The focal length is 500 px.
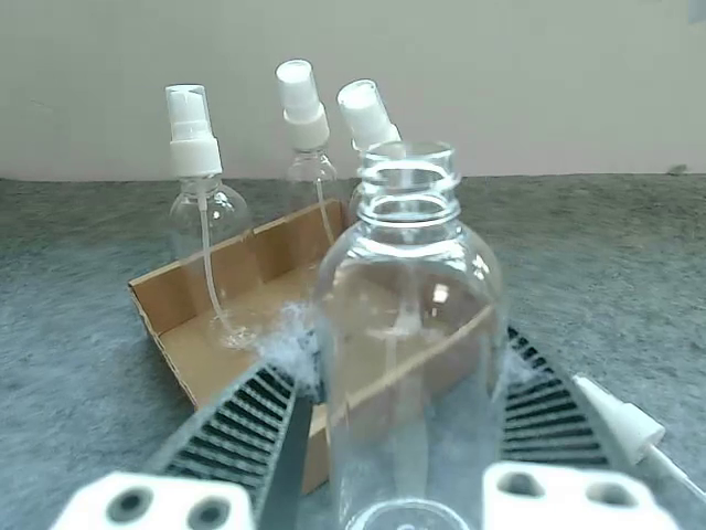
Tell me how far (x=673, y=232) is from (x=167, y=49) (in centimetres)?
42.6

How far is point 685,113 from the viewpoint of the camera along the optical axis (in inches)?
16.06

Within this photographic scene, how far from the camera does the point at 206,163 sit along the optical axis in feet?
0.785

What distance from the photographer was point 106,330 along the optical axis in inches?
12.62

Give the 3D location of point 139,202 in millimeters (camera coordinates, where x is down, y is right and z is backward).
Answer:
(-56, -196, -461)

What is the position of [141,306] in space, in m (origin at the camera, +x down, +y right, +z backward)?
(0.025, -0.123, -0.292)

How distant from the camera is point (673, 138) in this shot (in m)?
0.421

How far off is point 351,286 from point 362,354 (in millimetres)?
15

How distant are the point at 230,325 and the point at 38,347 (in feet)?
0.414

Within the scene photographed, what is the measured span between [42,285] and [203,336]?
5.96 inches

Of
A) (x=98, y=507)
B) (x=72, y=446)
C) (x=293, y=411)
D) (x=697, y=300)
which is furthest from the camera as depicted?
(x=697, y=300)

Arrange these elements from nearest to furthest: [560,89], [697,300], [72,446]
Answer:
[72,446]
[697,300]
[560,89]

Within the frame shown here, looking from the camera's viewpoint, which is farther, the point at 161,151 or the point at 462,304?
the point at 161,151

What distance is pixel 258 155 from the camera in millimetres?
470

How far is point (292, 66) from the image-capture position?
9.61 inches

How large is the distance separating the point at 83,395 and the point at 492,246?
28.2 cm

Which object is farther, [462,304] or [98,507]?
[462,304]

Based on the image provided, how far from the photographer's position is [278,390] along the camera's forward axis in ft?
0.357

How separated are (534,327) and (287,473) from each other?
235mm

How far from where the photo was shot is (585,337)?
0.946 feet

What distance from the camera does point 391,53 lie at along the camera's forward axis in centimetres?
40.5

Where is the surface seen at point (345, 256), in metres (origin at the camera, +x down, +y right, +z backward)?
(-0.002, -0.001, -0.114)

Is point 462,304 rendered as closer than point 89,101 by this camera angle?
Yes
